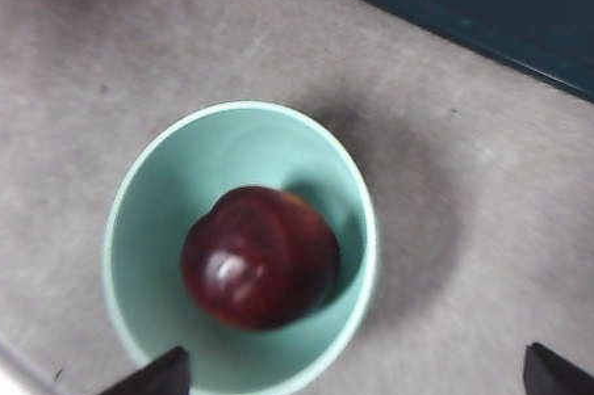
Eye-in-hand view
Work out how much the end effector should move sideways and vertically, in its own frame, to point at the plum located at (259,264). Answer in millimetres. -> left 38 millimetres, down 25 millimetres
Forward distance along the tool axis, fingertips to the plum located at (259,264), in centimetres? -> 10.2 centimetres
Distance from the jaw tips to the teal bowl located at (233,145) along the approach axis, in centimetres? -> 15.8 centimetres
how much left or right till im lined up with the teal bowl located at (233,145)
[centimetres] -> left 5.6 centimetres
